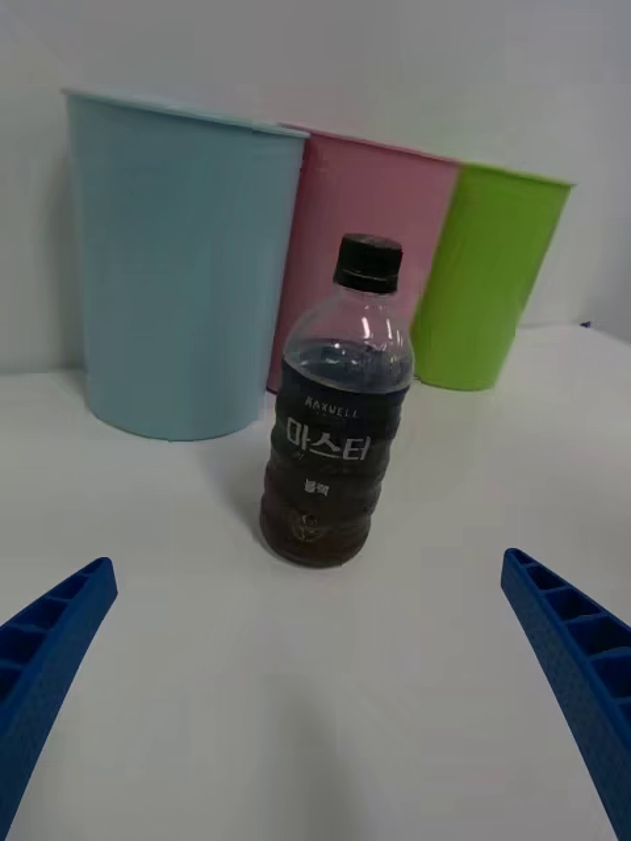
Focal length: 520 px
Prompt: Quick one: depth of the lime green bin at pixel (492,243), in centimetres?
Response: 50.0

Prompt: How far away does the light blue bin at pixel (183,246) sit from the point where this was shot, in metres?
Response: 0.329

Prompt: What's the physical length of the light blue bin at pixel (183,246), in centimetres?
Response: 22.0

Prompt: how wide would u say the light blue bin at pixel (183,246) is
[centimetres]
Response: 14.0

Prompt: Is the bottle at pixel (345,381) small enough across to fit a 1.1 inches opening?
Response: No.

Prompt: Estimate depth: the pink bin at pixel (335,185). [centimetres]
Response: 39.5

